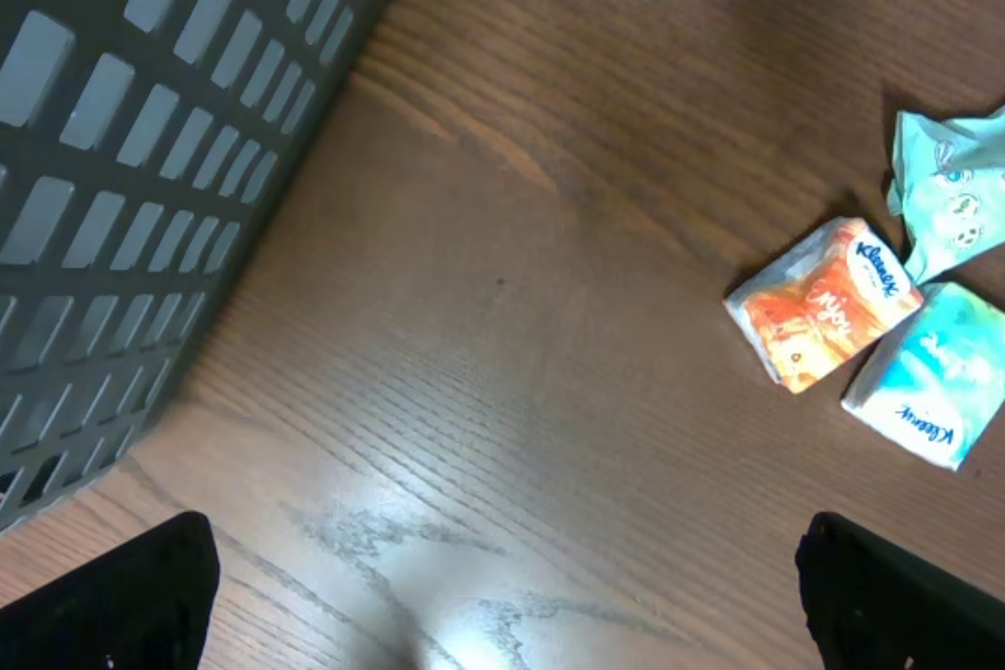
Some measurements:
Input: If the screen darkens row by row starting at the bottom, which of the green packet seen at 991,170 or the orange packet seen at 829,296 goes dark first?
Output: the orange packet
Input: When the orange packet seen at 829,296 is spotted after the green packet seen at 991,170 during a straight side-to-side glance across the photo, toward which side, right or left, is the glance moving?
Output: left
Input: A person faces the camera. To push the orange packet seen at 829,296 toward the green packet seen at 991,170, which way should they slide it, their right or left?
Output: left
